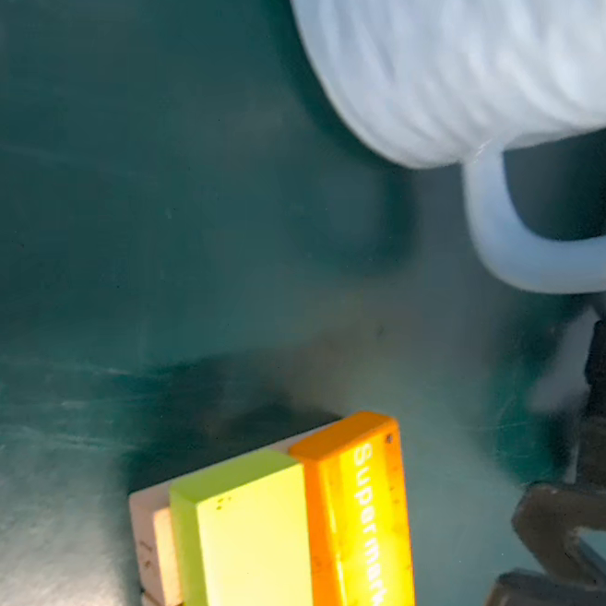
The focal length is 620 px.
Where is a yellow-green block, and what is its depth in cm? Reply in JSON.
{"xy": [234, 504], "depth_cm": 14.1}
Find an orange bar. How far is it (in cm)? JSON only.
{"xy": [358, 511], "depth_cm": 16.1}
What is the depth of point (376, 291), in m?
0.192
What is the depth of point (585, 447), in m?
0.244
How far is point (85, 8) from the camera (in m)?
0.129
